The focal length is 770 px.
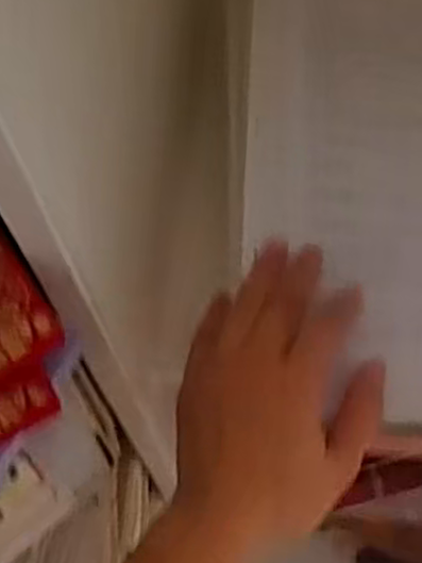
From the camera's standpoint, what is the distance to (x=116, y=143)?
1.581 ft

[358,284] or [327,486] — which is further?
[358,284]

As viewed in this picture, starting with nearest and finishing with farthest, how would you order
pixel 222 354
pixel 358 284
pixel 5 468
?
pixel 5 468 → pixel 222 354 → pixel 358 284

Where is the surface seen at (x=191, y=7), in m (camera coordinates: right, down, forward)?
(-0.011, -0.164, 0.507)

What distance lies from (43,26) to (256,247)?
0.166m

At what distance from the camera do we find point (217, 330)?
376 millimetres

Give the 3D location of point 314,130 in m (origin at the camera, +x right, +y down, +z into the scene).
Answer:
(0.058, -0.082, 0.443)

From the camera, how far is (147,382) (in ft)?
1.465

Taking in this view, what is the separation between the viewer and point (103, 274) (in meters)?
0.456

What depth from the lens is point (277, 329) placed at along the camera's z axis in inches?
14.32

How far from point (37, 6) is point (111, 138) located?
0.078m

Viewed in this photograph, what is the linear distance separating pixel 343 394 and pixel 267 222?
10.5 cm

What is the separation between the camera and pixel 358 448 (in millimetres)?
343

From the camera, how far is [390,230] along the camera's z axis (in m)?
0.410

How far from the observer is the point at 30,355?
1.012ft

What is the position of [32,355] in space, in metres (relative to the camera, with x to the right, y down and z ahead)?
(-0.071, 0.030, 0.310)

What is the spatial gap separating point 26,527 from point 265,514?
105 mm

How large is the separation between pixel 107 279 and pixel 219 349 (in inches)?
4.70

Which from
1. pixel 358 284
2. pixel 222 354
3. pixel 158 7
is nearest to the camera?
pixel 222 354

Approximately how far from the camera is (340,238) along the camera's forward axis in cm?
40.9

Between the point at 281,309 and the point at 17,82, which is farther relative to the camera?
the point at 17,82

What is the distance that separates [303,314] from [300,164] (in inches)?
3.78
